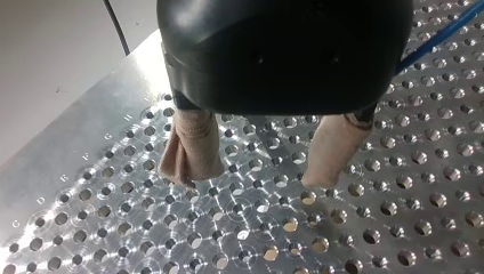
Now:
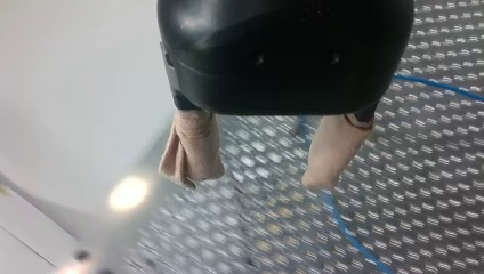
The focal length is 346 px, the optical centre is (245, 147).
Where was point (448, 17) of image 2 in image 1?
out of view
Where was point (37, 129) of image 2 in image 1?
out of view
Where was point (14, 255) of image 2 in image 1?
out of view
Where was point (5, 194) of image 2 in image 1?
out of view
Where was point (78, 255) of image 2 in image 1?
out of view
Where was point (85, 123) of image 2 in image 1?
out of view
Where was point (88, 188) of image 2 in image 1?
out of view
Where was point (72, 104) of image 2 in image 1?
out of view
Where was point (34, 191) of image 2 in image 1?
out of view
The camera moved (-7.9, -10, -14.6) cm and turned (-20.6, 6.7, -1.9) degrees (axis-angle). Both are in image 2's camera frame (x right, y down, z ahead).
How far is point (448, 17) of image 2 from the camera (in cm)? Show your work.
In image 1: out of view, so can't triangulate
Estimated depth: about 39.3 cm
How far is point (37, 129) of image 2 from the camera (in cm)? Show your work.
In image 1: out of view, so can't triangulate
Estimated depth: about 37.2 cm
